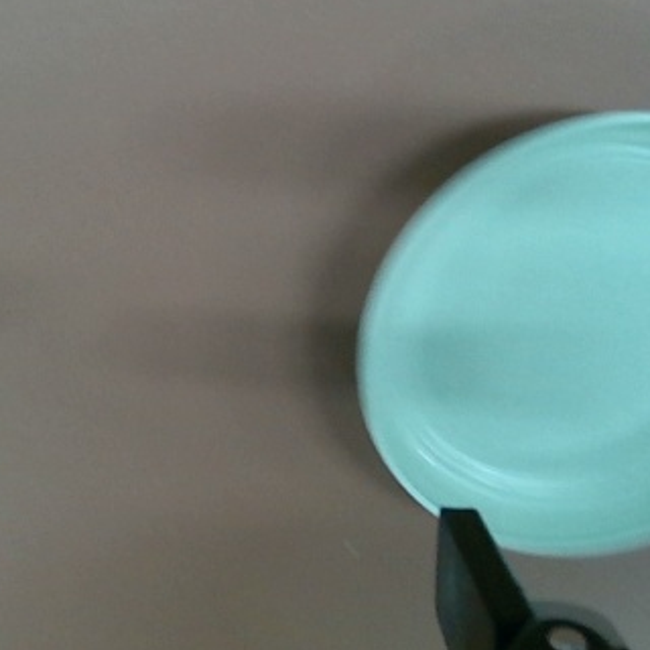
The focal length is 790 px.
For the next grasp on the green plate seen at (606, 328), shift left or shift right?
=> To bring the tool in line with the green plate seen at (606, 328), nudge it right.
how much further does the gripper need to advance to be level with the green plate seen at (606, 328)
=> In the gripper's forward direction, the gap from the tips to the green plate seen at (606, 328) measures 17.4 cm.
